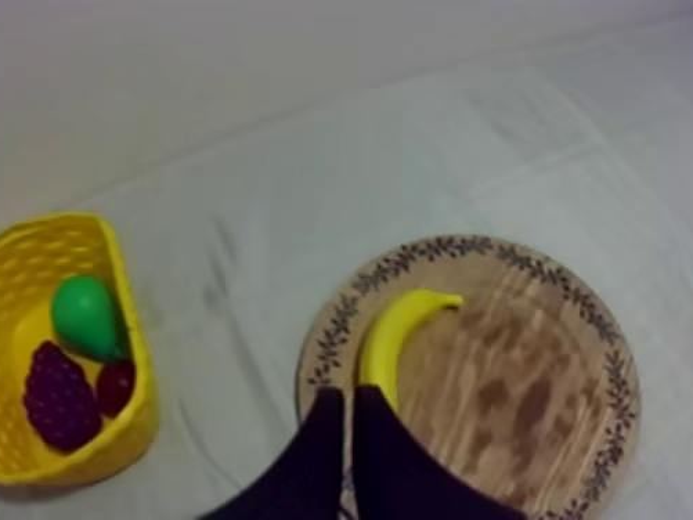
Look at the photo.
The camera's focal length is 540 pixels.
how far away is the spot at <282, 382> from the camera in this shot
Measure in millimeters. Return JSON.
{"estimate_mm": 488}
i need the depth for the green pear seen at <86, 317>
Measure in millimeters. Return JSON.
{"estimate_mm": 440}
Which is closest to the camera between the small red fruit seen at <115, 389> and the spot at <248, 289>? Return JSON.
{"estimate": "small red fruit seen at <115, 389>"}
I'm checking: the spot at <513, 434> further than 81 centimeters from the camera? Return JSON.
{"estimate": false}
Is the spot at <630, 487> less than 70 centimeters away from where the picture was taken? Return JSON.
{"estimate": true}
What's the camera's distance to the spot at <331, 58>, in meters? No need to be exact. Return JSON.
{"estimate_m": 0.62}
